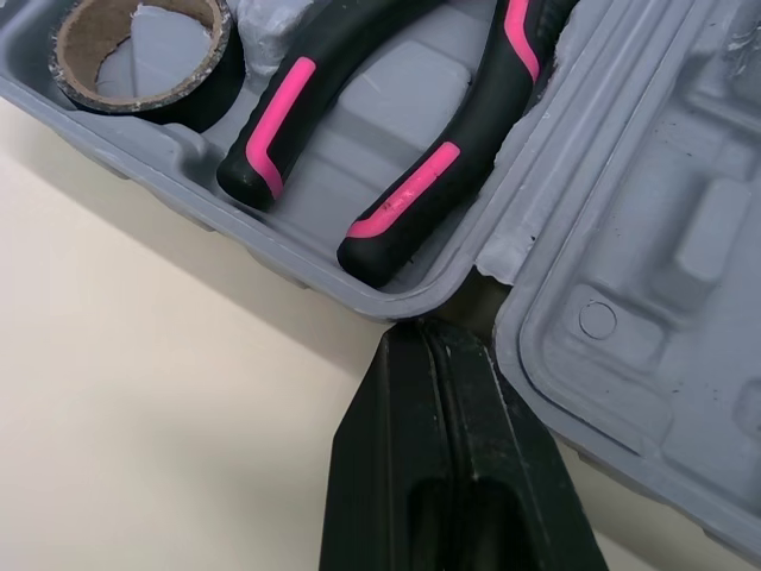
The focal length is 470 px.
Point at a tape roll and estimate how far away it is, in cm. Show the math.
Position in the image: (93, 29)
Opposite edges: (50, 66), (244, 66)
Size in pixels = 244 - 50 = 194 px
Physical size: about 4.2 cm
Depth = focal length * physical size / size in pixels = 470 * 4.2 / 194 = 10.2 cm
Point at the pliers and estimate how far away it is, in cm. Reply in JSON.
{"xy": [337, 41], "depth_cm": 10.3}
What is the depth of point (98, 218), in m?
0.110
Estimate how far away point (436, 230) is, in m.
0.096
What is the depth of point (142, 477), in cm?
9.4
